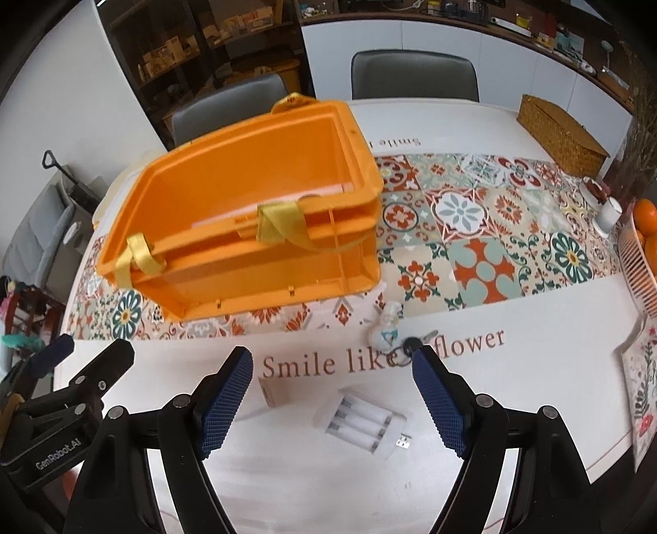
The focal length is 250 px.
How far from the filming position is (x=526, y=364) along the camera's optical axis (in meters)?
0.217

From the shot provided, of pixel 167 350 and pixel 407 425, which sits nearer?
pixel 407 425

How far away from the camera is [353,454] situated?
0.209m

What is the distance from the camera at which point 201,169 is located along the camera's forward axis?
28.8 centimetres

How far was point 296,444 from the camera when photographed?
0.220 meters

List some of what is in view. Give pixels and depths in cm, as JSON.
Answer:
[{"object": "battery case", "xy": [361, 425], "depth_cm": 21.7}]

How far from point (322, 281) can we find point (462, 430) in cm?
22.8

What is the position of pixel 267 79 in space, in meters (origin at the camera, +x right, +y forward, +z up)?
(-0.175, 0.505, 0.551)

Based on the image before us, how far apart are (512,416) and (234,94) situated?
2.659 ft

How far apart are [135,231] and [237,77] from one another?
1202 millimetres

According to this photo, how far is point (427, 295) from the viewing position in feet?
0.905

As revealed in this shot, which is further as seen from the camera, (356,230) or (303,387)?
(303,387)

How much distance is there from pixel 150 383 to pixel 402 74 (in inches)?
34.42

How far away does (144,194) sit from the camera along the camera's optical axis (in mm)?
253

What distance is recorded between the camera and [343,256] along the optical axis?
0.757 feet

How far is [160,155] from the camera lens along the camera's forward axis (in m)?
1.174

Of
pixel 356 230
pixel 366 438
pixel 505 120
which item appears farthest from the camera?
pixel 505 120

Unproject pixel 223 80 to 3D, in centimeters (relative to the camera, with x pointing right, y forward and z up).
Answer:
(-51.9, 82.9, 96.0)
